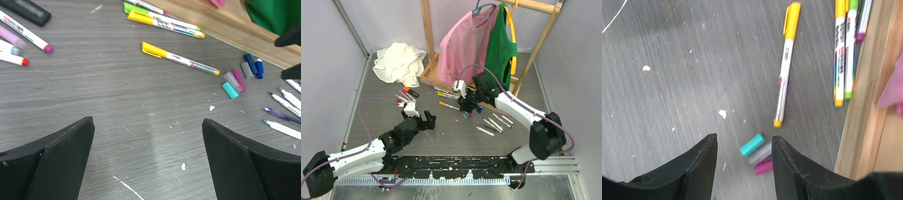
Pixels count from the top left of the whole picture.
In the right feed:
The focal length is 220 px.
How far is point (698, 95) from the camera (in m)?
0.262
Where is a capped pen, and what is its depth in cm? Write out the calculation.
Location: (783, 83)
Edge pixels: (774, 127), (794, 2)
Size in the image = sqrt((794 - 774)^2 + (127 - 2)^2) = 127 px
Physical size: about 14.2 cm
Depth = focal length * physical size / size in the image = 220 * 14.2 / 127 = 24.6 cm
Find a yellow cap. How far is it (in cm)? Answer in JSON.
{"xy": [793, 19], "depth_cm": 24.4}
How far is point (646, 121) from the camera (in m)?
0.265
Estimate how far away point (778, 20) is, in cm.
25.5
